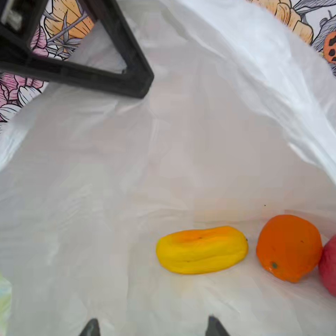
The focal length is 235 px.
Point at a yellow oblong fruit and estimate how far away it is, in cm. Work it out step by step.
Position in the image: (201, 250)
Edges: (157, 256), (248, 246)
Span in the image = √((248 - 157)² + (256 - 246)²) = 92 px
Physical span ≈ 12.6 cm
Distance = focal length · physical span / span in the image = 235 · 12.6 / 92 = 32.2 cm
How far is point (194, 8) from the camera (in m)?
0.102
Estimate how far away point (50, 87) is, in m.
0.119
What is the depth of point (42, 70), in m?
0.105
